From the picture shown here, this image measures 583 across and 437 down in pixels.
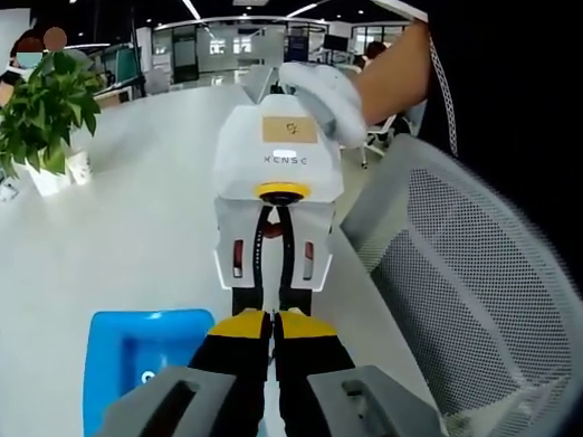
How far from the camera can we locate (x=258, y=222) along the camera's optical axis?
0.164m

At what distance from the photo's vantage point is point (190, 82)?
429.4 centimetres

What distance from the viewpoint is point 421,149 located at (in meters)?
0.250

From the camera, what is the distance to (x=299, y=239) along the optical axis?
16.6 cm

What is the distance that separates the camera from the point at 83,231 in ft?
0.925

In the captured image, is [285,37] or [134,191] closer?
[134,191]

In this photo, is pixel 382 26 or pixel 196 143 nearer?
pixel 196 143

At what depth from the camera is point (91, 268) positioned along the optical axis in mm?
235

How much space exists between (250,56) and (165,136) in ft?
16.886

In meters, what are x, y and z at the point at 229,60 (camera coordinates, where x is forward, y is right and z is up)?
(4.342, -1.344, 3.591)

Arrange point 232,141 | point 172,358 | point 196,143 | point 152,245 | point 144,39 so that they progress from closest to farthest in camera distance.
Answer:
point 232,141, point 172,358, point 152,245, point 196,143, point 144,39

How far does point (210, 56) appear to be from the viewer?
4.177 m

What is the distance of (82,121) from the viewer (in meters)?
0.322

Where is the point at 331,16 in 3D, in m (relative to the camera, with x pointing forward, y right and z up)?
(4.047, 1.119, 4.824)

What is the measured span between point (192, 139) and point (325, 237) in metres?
0.557

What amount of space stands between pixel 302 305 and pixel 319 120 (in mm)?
123

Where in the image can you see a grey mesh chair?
(467, 273)

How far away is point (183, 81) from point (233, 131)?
570.7cm
